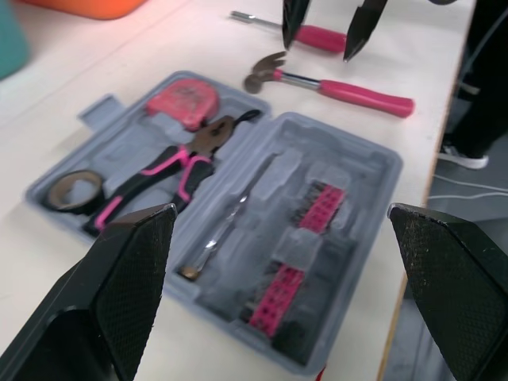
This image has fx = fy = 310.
width across the pink tape measure located at (189, 99) (cm): 6
closer to viewer the dark tape roll vs the pink-handled screwdriver located at (323, 39): dark tape roll
the dark tape roll grip opening (cm): 4
